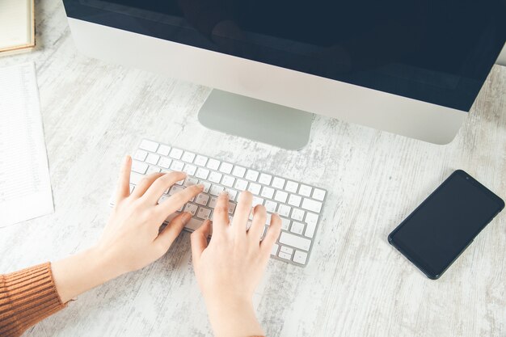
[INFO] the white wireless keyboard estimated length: 273mm
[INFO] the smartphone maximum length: 141mm
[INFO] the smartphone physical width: 85mm
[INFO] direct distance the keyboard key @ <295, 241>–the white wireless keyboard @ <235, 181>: 123mm
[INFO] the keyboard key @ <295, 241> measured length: 43mm
